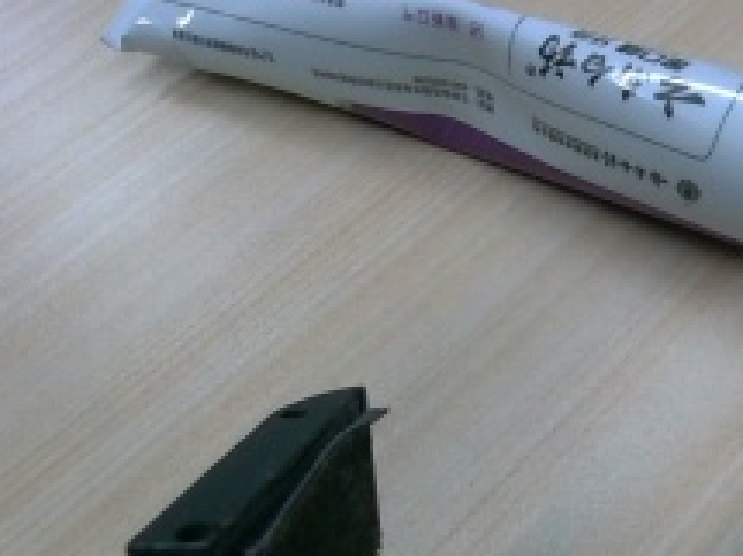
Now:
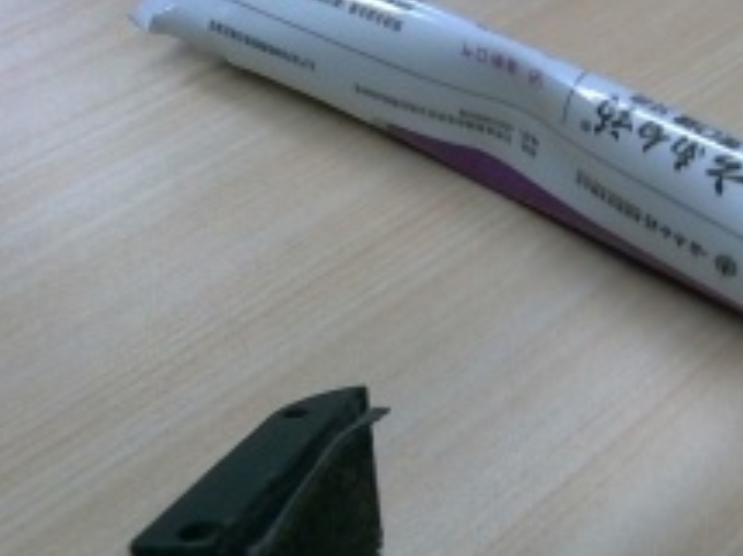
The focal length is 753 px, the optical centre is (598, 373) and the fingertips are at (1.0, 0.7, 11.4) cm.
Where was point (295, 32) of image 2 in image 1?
[249, 27]
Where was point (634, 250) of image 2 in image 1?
[603, 192]
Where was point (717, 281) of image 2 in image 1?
[683, 209]
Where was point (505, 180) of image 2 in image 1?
[471, 142]
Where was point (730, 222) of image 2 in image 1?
[685, 145]
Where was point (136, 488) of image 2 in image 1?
[147, 483]
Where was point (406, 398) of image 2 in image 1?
[391, 367]
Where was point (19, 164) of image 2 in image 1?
[19, 195]
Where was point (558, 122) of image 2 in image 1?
[505, 72]
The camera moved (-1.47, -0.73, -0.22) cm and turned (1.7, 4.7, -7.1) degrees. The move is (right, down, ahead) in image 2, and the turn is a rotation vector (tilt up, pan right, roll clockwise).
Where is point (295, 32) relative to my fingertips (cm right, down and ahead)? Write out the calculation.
In image 1: (249, 27)
Lens distortion: small
Corrected for the turn = (249, 27) rotated by (-1.7, -4.7, 7.1) degrees = (223, -5)
Parallax in x = 223 - 295 = -72 px
Pixels from centre = 223 - 598 = -375 px
Depth = (focal length * move right - pixels from centre * move ahead) / parallax = (753 * (-1.47) - (-375) * (-0.22)) / (-72) = (-1106.91 - 82.5) / (-72) = -1189.41 / (-72) = 16.5 cm
Right of the camera = (x - centre x) * depth / focal length = (295 - 598) * 16.5 / 753 = -6.6 cm
Down from the camera = (y - centre y) * depth / focal length = (32 - 373) * 16.5 / 753 = -7.5 cm
Offset = (right, down, depth) - fingertips = (-6.6, -7.5, 16.5) - (1.0, 0.7, 11.4) = (-7.6, -8.2, 5.1) cm
Is that point where the fingertips would close? no
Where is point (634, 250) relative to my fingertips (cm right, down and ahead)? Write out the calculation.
In image 1: (603, 192)
Lens distortion: small
Corrected for the turn = (603, 192) rotated by (-1.7, -4.7, 7.1) degrees = (562, 213)
Parallax in x = 562 - 634 = -72 px
Pixels from centre = 562 - 598 = -36 px
Depth = (focal length * move right - pixels from centre * move ahead) / parallax = (753 * (-1.47) - (-36) * (-0.22)) / (-72) = (-1106.91 - 7.92) / (-72) = -1114.83 / (-72) = 15.5 cm
Right of the camera = (x - centre x) * depth / focal length = (634 - 598) * 15.5 / 753 = 0.7 cm
Down from the camera = (y - centre y) * depth / focal length = (250 - 373) * 15.5 / 753 = -2.5 cm
Offset = (right, down, depth) - fingertips = (0.7, -2.5, 15.5) - (1.0, 0.7, 11.4) = (-0.3, -3.2, 4.1) cm
Is that point where the fingertips would close? no
